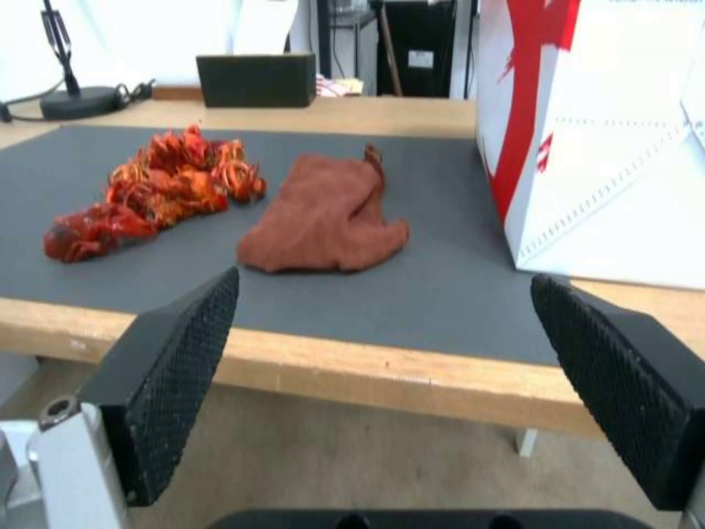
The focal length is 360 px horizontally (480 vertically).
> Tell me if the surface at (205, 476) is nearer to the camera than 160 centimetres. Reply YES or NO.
YES.
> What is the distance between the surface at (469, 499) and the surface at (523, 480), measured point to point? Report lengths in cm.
17.1 centimetres.
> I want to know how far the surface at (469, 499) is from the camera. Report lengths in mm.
985 millimetres.
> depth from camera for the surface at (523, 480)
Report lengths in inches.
40.0 inches.
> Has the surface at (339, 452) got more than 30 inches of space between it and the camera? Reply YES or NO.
YES.
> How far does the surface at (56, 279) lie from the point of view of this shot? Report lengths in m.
0.311 metres.
